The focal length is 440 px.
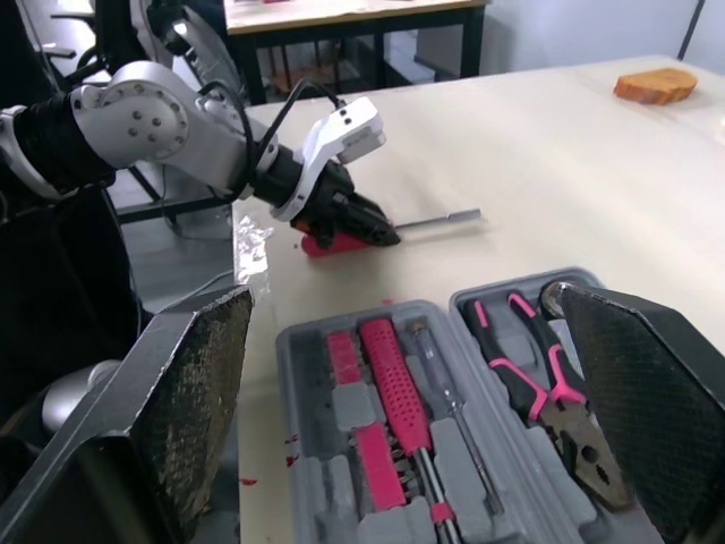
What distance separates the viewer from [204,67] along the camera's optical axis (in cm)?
32.4

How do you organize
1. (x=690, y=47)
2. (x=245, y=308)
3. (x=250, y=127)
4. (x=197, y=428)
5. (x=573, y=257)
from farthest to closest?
(x=690, y=47) → (x=573, y=257) → (x=250, y=127) → (x=245, y=308) → (x=197, y=428)

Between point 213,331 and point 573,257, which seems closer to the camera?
point 213,331

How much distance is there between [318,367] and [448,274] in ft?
0.459

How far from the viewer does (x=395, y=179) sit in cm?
49.4

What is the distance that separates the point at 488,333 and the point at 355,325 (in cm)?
9.3

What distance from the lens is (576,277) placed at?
33.7 cm

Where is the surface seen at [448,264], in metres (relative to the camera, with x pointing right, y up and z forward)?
(0.073, 0.009, 0.382)

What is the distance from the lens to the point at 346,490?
0.755 feet

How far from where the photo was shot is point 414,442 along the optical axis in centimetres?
24.7

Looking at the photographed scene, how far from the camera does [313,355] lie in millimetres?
308

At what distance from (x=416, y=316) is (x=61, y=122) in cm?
26.9

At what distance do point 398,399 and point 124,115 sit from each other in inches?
9.77

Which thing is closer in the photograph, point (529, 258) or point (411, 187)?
point (529, 258)

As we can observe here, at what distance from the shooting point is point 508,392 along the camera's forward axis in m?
0.267

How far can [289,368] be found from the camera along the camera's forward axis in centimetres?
29.4

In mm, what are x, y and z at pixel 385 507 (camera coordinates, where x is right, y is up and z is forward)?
(12, -118, 224)

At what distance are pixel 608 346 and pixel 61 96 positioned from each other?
34.5 cm

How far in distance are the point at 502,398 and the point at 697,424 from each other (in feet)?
0.692

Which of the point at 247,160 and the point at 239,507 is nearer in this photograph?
the point at 239,507

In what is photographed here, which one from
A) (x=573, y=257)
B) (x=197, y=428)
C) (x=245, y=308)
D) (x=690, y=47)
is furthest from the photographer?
(x=690, y=47)

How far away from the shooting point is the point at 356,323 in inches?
12.51

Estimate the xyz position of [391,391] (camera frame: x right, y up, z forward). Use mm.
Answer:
(17, -71, 270)
